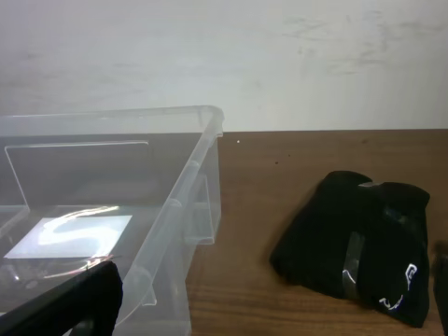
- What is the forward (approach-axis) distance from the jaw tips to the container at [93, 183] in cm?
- 28.8 cm from the fingertips.
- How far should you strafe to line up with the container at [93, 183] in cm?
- About 23.3 cm left, I think.
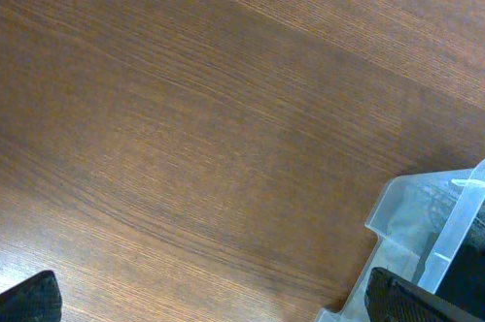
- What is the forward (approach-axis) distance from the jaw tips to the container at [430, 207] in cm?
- 16.4 cm from the fingertips.
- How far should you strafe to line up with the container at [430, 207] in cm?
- About 18.8 cm right, I think.
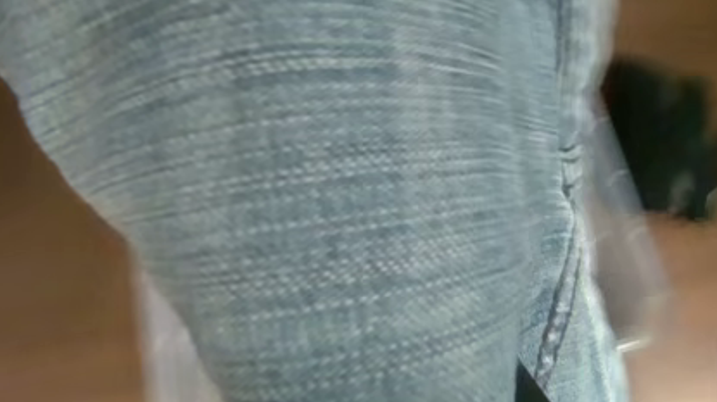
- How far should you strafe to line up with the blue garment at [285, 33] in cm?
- About 1.5 cm left, I think.
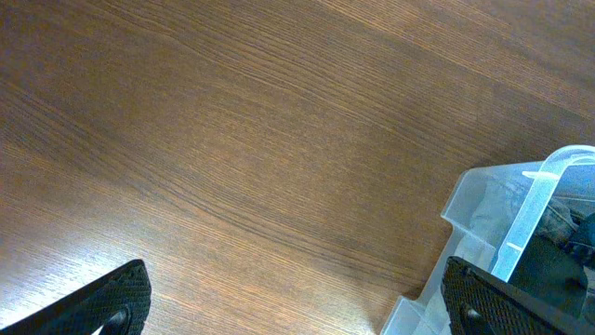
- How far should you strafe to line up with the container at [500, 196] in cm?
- About 19.2 cm right, I think.
